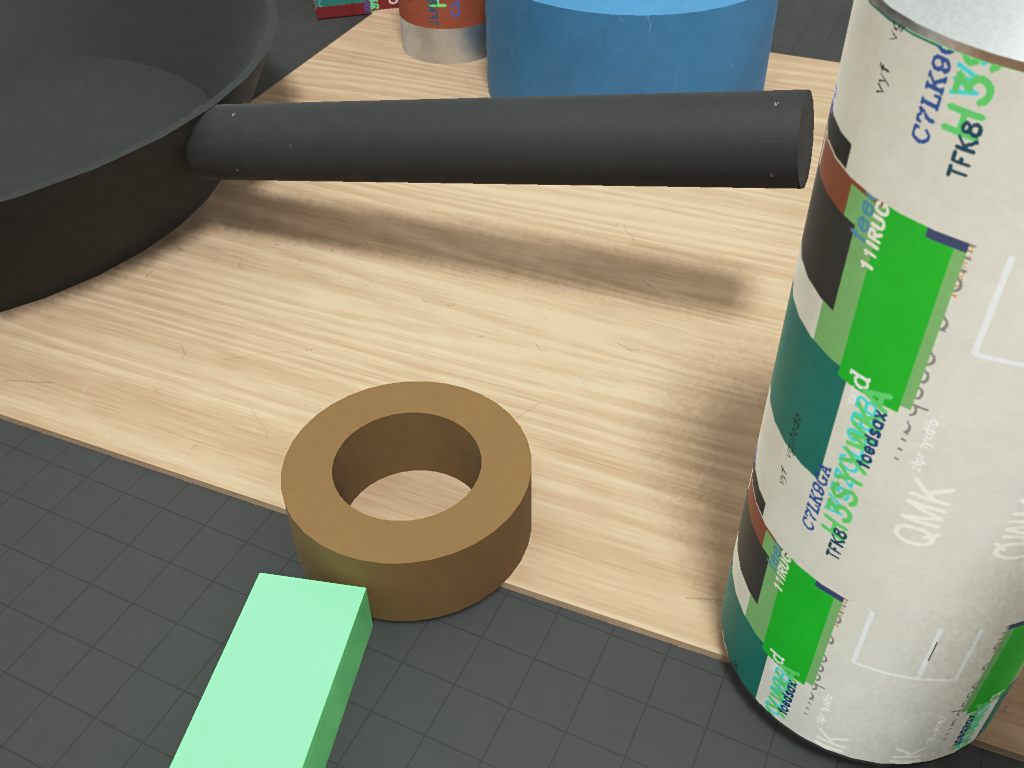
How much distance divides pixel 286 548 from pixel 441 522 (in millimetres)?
44

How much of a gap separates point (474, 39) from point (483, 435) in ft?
0.805

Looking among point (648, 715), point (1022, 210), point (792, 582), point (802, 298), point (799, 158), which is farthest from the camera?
point (799, 158)

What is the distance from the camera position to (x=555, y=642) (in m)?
0.198

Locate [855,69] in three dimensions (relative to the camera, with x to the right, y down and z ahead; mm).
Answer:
(40, -37, 113)

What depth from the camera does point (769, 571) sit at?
0.162 m

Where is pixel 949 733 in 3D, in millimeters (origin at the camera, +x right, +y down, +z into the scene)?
(75, 60, 165)

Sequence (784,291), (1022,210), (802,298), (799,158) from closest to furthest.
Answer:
(1022,210) < (802,298) < (799,158) < (784,291)

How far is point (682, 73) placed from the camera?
0.334 meters

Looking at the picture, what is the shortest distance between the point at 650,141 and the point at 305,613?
128 millimetres

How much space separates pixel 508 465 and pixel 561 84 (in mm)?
184

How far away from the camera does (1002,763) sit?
0.178 m

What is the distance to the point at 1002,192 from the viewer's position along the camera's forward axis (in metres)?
0.101

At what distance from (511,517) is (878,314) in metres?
0.097

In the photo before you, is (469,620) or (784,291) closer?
(469,620)

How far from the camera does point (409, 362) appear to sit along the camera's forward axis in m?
0.263

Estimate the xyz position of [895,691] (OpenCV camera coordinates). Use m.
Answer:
(0.062, 0.050, 0.156)

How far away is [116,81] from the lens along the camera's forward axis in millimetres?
390

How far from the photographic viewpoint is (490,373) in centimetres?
25.9

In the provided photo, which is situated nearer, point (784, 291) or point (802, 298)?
point (802, 298)

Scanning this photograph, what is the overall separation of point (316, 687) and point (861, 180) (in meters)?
0.127

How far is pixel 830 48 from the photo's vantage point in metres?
0.420

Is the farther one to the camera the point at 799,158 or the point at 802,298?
the point at 799,158
